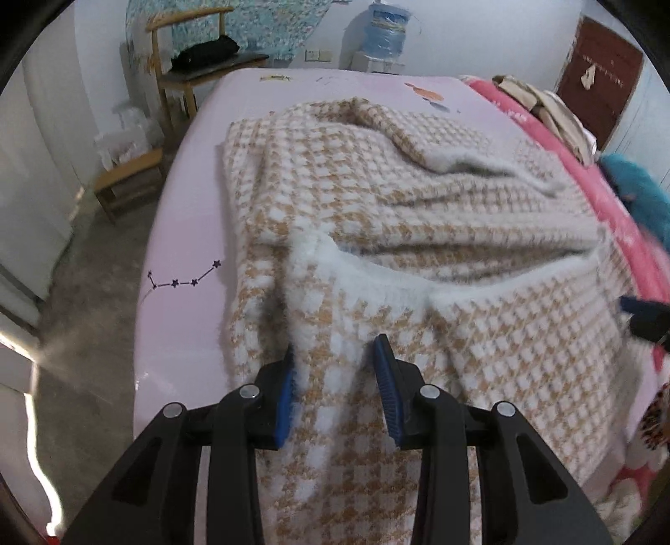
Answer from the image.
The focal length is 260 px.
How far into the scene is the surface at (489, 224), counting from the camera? 0.132 meters
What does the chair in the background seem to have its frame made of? Light-coloured wood
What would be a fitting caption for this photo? Black grippers reach toward a fuzzy patterned garment lying on a pale pink surface.
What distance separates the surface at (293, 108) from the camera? 0.218 meters
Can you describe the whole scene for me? A fuzzy tan-and-white garment lies on a pale pink surface, with black gripper jaws in the foreground. Pink bedding and other fabrics are on the right. Behind are a chair with something black on it, a low stool, a large blue water bottle and a dark reddish-brown door in a white wall.
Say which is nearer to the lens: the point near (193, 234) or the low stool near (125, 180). The point near (193, 234)
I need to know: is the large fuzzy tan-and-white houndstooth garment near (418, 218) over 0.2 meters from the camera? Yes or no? No
